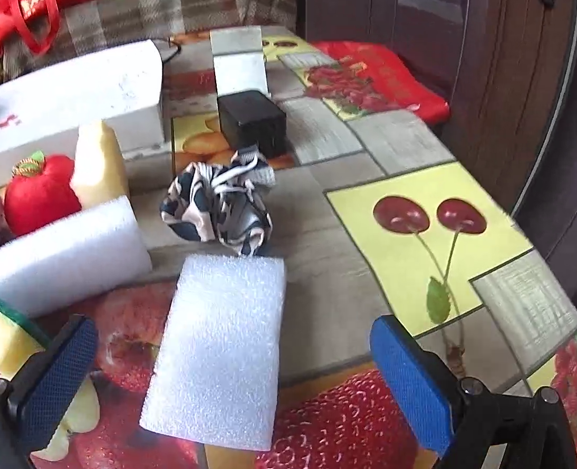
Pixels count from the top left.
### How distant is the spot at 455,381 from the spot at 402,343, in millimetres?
~23 millimetres

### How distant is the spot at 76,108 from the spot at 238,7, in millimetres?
~445 millimetres

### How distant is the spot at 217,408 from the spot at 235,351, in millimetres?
~25 millimetres

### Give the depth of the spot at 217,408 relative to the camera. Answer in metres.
The depth is 0.109 metres.

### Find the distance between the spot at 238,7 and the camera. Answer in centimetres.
I'd estimate 56.4 centimetres.

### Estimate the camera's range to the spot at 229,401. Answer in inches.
4.4 inches from the camera.

